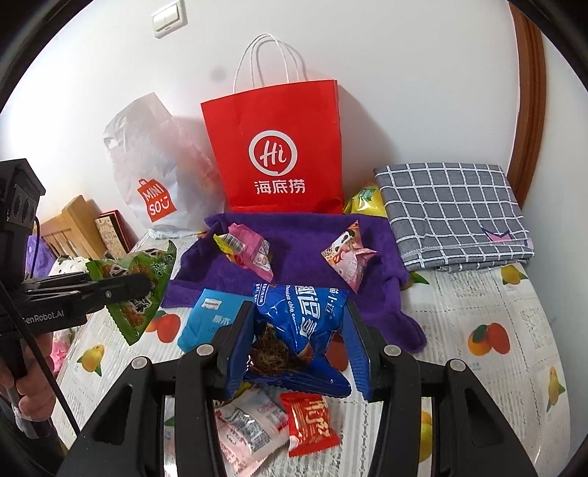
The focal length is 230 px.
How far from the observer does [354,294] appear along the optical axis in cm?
30.2

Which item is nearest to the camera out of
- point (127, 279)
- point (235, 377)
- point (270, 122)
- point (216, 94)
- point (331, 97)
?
point (235, 377)

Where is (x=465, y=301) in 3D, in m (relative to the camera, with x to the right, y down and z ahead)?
(0.255, 0.090, 0.258)

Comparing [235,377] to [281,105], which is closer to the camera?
[235,377]

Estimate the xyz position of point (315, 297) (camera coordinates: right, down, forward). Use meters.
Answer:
(0.011, 0.030, 0.111)

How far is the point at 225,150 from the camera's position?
374 mm

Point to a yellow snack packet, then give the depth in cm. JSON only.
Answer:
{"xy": [364, 200], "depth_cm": 41.3}

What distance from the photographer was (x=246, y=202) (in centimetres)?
44.4

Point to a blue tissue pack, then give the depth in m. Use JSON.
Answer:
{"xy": [209, 315], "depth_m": 0.236}

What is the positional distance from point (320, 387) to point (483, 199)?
0.488m

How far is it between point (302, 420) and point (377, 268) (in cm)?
24.0

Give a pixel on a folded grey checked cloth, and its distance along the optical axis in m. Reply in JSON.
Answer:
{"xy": [452, 216], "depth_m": 0.348}

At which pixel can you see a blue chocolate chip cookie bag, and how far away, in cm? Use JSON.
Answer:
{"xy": [301, 323], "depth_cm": 10.2}

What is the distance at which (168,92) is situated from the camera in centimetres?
38.9

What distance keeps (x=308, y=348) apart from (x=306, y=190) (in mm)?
330

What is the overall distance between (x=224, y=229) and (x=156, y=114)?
0.277 metres

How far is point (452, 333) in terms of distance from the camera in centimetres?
22.5

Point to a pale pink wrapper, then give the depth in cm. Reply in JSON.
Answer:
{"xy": [250, 430], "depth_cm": 15.6}

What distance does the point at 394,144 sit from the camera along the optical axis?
16.28 inches

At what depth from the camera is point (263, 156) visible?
37.0cm

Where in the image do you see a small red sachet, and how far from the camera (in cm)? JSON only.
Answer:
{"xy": [310, 422], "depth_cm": 15.9}

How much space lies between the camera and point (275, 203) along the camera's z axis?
432 millimetres

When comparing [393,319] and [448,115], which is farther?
[448,115]
